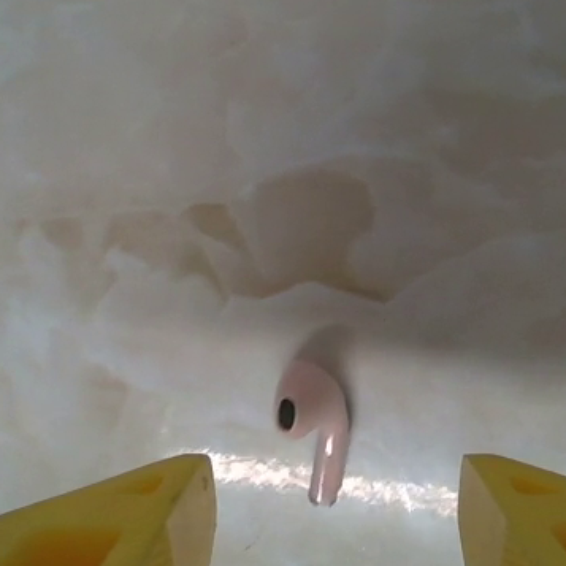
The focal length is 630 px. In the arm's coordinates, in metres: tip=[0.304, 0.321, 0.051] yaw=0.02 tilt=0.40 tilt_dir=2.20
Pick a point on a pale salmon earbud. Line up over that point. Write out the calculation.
Pale salmon earbud: at (309, 405)
Where the gripper would land: (380, 394)
Error right in the picture ≈ -0.012 m
Error up in the picture ≈ 0.001 m
Picture right, in the arm's axes = (cos(yaw), sin(yaw)) = (cos(0.02), sin(0.02)) = (1.000, 0.020)
Picture up, in the arm's axes = (-sin(yaw), cos(yaw)) = (-0.020, 1.000)
Move = error right × picture right + error up × picture up = -0.012 × (1.000, 0.020) + 0.001 × (-0.020, 1.000) = (-0.012, 0.001) m
Goal = tip + move = (0.304, 0.321) + (-0.012, 0.001) = (0.292, 0.322) m
Length of the move = √((-0.012)² + 0.001²) = 0.012 m
Lined up already (within 0.02 m)? 0.012 < 0.02, so yes
